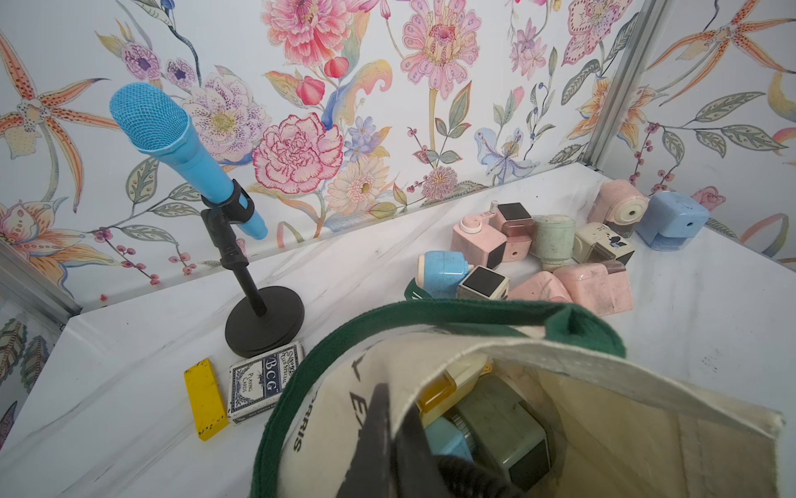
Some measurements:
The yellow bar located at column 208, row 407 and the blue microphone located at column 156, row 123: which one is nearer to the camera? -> The blue microphone
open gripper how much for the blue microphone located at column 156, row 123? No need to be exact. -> 4 centimeters
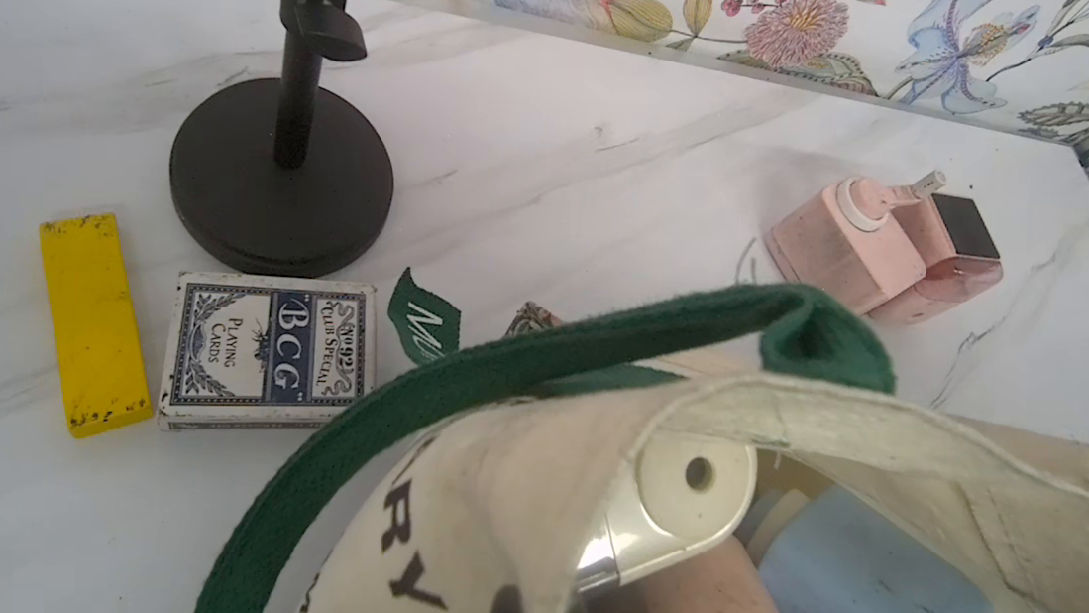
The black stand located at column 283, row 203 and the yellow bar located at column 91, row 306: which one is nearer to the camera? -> The yellow bar
